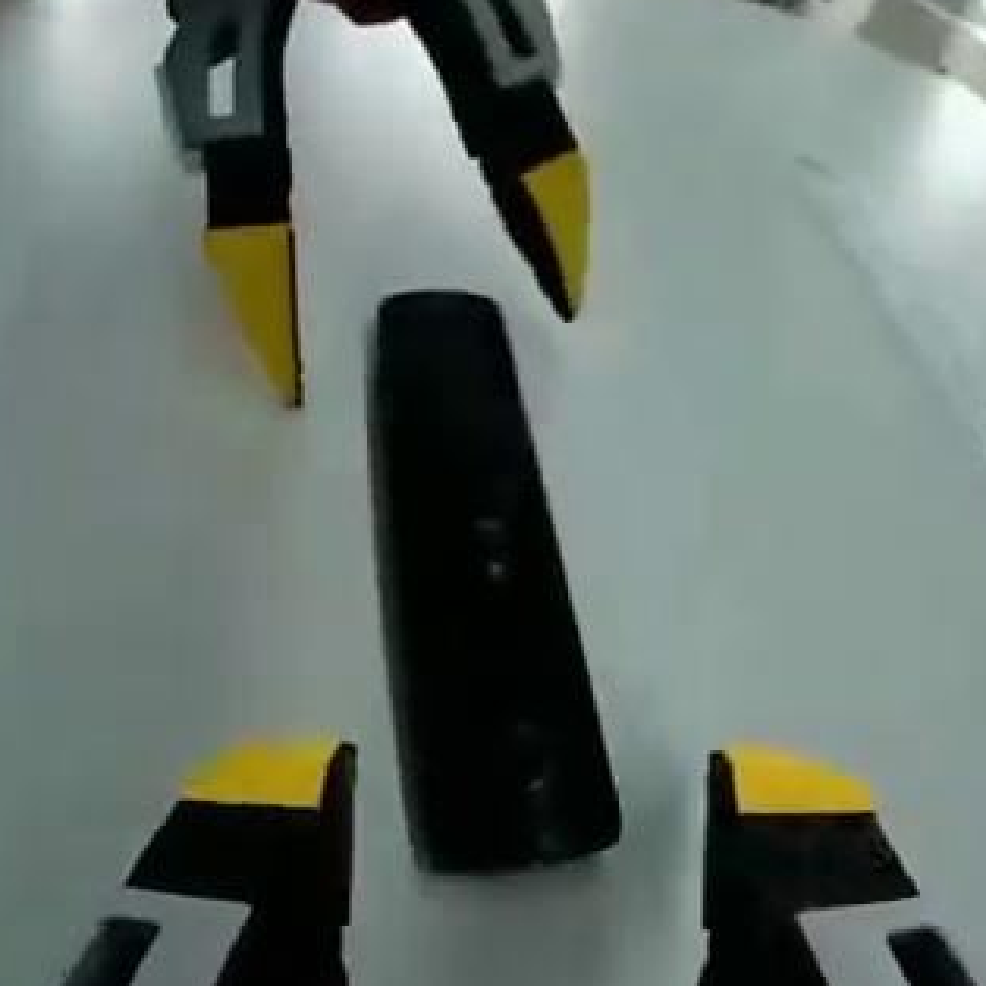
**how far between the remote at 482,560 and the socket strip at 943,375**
220 millimetres.

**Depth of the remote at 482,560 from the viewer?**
145 millimetres.

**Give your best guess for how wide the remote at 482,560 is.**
42 millimetres.

